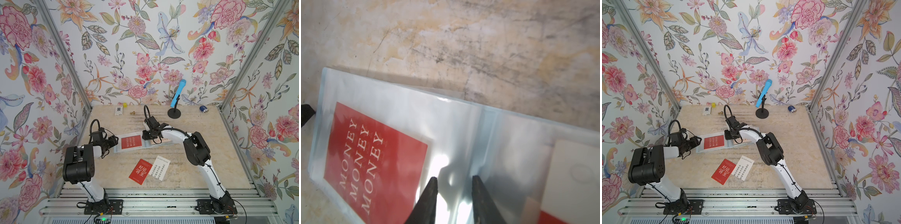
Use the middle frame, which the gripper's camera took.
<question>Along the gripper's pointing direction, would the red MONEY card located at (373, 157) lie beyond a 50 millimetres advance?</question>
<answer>No.</answer>
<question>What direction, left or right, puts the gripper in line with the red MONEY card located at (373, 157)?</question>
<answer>Left.</answer>
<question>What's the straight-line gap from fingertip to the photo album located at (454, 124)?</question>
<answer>4.2 centimetres.</answer>
